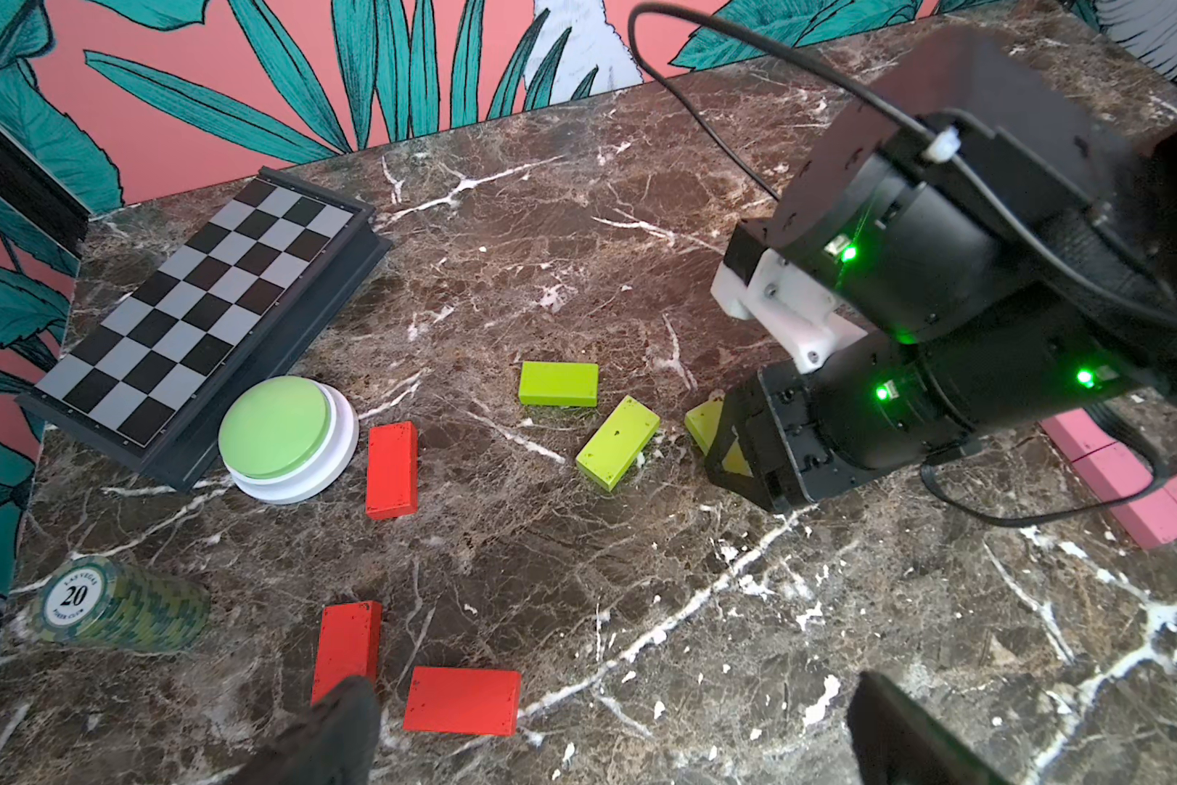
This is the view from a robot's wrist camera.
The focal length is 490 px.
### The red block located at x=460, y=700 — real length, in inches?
I'd put the red block located at x=460, y=700 at 2.4 in.

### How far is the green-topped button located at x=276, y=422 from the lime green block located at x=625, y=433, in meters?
Around 0.235 m, point to point.

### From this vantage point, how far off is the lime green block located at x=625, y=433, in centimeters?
The camera is 34.0 cm from the lime green block located at x=625, y=433.

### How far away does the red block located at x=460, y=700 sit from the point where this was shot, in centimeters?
It's about 27.1 cm away.

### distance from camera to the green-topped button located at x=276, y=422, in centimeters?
It's roughly 32.8 cm from the lens.

